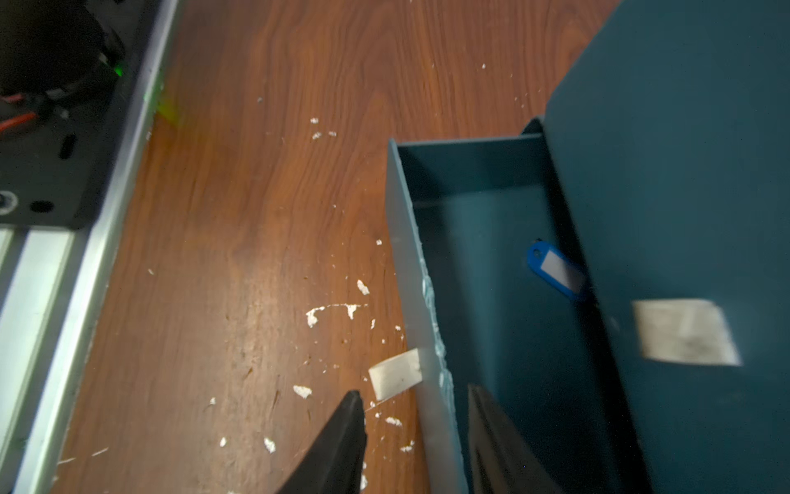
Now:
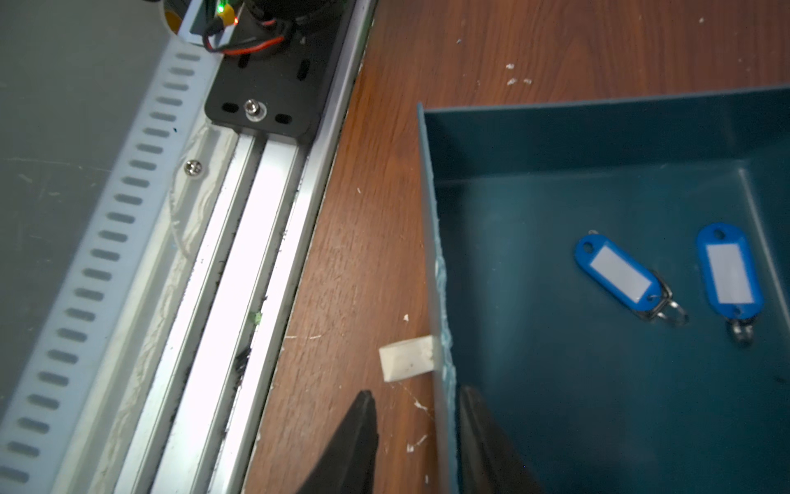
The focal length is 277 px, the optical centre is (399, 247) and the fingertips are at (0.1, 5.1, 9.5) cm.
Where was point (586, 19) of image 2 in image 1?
[385, 70]
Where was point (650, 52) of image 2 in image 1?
[442, 98]
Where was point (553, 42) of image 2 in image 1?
[355, 94]
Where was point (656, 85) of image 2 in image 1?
[450, 127]
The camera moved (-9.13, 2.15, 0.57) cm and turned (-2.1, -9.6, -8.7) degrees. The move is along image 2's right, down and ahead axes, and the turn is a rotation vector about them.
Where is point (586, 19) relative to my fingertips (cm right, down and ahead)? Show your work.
In image 1: (385, 70)
Lens distortion: small
Corrected for the turn = (385, 70) rotated by (2.1, 9.6, 8.7) degrees = (461, 56)
Disparity in x = 461 − 586 = -125 px
Pixels from centre = 461 − 399 = 62 px
Depth = (focal length × move right − pixels from centre × move ahead) ÷ disparity = (277 × (-9.13) − 62 × 0.57) ÷ (-125) = (-2529.01 − 35.34) ÷ (-125) = -2564.35 ÷ (-125) = 20.5 cm
Right of the camera ≈ 13.9 cm
Down from the camera ≈ -15.7 cm
From the fingertips = (right, down, depth) − fingertips = (13.9, -15.7, 20.5) − (0.1, 5.1, 9.5) = (13.8, -20.8, 11.0) cm
If I closed now, would that point be between the fingertips? no
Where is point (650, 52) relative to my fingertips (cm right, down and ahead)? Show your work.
In image 1: (442, 98)
Lens distortion: small
Corrected for the turn = (442, 98) rotated by (2.1, 9.6, 8.7) degrees = (518, 89)
Disparity in x = 518 − 650 = -132 px
Pixels from centre = 518 − 399 = 119 px
Depth = (focal length × move right − pixels from centre × move ahead) ÷ disparity = (277 × (-9.13) − 119 × 0.57) ÷ (-132) = (-2529.01 − 67.83) ÷ (-132) = -2596.84 ÷ (-132) = 19.7 cm
Right of the camera ≈ 17.9 cm
Down from the camera ≈ -13.0 cm
From the fingertips = (right, down, depth) − fingertips = (17.9, -13.0, 19.7) − (0.1, 5.1, 9.5) = (17.8, -18.1, 10.2) cm
If I closed now, would that point be between the fingertips? no
